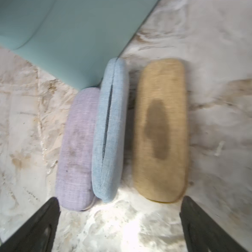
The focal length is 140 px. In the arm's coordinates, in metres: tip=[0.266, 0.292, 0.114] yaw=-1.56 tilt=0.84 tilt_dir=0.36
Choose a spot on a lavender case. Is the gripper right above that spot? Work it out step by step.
Lavender case: at (76, 148)
Spot straight below the gripper: (143, 191)
Error right in the image ≈ -0.086 m
Error up in the image ≈ 0.046 m
Image right, in the arm's axes = (cos(yaw), sin(yaw)) = (cos(-1.56), sin(-1.56)) = (0.011, -1.000)
Image up, in the arm's axes = (-sin(yaw), cos(yaw)) = (1.000, 0.011)
Move = error right × image right + error up × image up = -0.086 × (0.011, -1.000) + 0.046 × (1.000, 0.011) = (0.045, 0.087) m
New position = tip + move = (0.266, 0.292) + (0.045, 0.087) = (0.311, 0.379) m
Length of the move = √(0.045² + 0.087²) = 0.098 m
Lined up (within 0.02 m)? 0.098 ≥ 0.02, so no
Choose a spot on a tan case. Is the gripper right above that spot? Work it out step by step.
Tan case: at (161, 132)
Spot straight below the gripper: (143, 191)
Error right in the image ≈ 0.025 m
Error up in the image ≈ 0.058 m
Image right, in the arm's axes = (cos(yaw), sin(yaw)) = (cos(-1.56), sin(-1.56)) = (0.011, -1.000)
Image up, in the arm's axes = (-sin(yaw), cos(yaw)) = (1.000, 0.011)
Move = error right × image right + error up × image up = 0.025 × (0.011, -1.000) + 0.058 × (1.000, 0.011) = (0.058, -0.024) m
New position = tip + move = (0.266, 0.292) + (0.058, -0.024) = (0.324, 0.268) m
Length of the move = √(0.058² + (-0.024)²) = 0.063 m
Lined up (within 0.02 m)? 0.063 ≥ 0.02, so no
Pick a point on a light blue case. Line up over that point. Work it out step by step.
Light blue case: at (109, 132)
Spot straight below the gripper: (143, 191)
Error right in the image ≈ -0.026 m
Error up in the image ≈ 0.055 m
Image right, in the arm's axes = (cos(yaw), sin(yaw)) = (cos(-1.56), sin(-1.56)) = (0.011, -1.000)
Image up, in the arm's axes = (-sin(yaw), cos(yaw)) = (1.000, 0.011)
Move = error right × image right + error up × image up = -0.026 × (0.011, -1.000) + 0.055 × (1.000, 0.011) = (0.055, 0.027) m
New position = tip + move = (0.266, 0.292) + (0.055, 0.027) = (0.321, 0.319) m
Length of the move = √(0.055² + 0.027²) = 0.061 m
Lined up before moving (within 0.02 m)? 0.061 ≥ 0.02, so no
